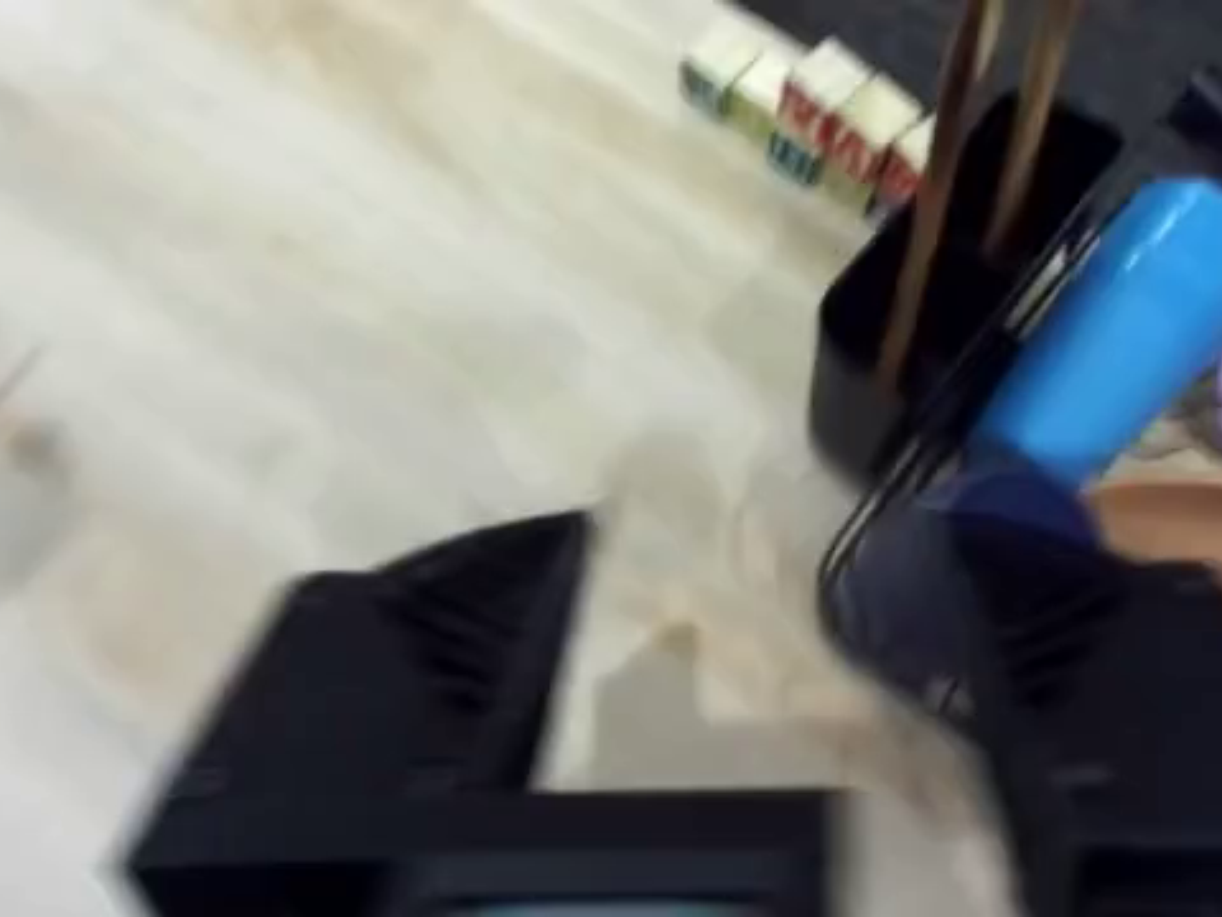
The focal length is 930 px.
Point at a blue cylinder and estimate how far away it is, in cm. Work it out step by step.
Location: (1131, 334)
Edges: (1062, 292), (1192, 381)
Span in the image = sqrt((1192 - 1062)**2 + (381 - 292)**2) = 158 px
Physical span ~ 6.7 cm
Distance from the camera = focal length * physical span / span in the image = 930 * 6.7 / 158 = 39.4 cm
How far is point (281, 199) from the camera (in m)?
0.460
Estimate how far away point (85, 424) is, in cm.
41.6
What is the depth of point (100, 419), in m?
0.418
